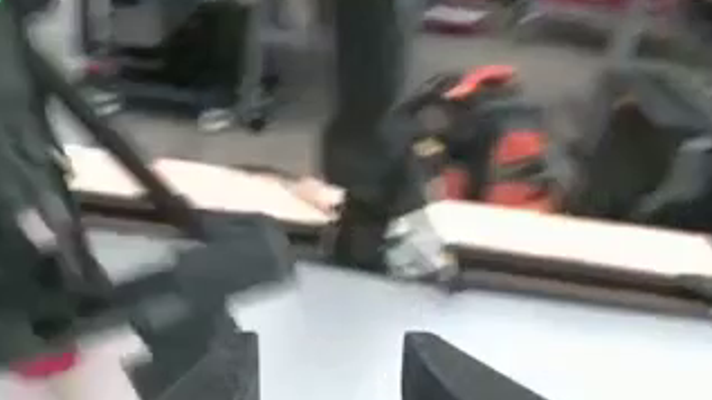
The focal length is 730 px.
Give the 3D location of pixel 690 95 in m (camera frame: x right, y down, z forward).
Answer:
(1.017, -0.316, 2.391)

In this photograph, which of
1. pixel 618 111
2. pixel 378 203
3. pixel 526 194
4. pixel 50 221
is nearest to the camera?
pixel 50 221

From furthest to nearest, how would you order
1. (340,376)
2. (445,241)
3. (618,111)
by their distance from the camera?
(618,111)
(445,241)
(340,376)

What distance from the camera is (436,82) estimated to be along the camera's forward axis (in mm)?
1998

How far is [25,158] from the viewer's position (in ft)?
0.694

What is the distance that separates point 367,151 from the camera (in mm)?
591

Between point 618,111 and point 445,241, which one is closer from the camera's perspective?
point 445,241

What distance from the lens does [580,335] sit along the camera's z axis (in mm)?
646

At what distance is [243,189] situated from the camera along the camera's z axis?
774 millimetres

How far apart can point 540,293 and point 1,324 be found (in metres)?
0.580

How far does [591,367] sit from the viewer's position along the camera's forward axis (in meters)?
0.613

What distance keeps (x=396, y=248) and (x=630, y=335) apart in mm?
215

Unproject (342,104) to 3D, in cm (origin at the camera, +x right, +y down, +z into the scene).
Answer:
(-1.2, -7.2, 56.2)

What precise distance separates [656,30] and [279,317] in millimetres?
3314

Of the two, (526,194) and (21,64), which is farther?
(526,194)

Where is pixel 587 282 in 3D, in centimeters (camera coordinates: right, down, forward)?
(21.8, 8.0, 72.3)

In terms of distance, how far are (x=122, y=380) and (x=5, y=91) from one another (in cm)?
35.0

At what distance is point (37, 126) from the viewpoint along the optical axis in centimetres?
22.0

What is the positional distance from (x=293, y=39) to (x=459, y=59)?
1.284 m

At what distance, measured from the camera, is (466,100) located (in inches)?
74.51

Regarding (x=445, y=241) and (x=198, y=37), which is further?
(x=198, y=37)

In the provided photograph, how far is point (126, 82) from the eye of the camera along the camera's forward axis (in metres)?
2.754

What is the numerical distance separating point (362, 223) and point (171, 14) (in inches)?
90.56
